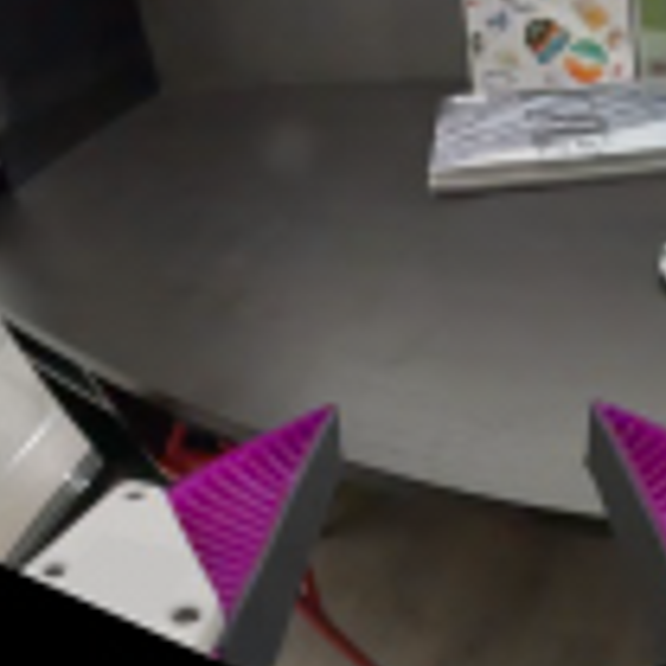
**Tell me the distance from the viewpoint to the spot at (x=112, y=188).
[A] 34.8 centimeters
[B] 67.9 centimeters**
B

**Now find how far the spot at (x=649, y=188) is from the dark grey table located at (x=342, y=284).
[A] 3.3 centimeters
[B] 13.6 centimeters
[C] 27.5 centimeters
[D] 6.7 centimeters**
C

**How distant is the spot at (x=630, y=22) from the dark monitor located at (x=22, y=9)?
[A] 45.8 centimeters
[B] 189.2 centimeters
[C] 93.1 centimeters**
C

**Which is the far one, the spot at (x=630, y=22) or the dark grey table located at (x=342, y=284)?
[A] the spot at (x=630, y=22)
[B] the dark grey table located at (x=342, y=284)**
A

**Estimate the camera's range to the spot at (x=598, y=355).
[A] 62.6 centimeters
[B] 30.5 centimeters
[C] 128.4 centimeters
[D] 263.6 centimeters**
B

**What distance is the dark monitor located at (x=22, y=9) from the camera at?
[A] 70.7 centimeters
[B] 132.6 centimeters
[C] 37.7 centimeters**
A

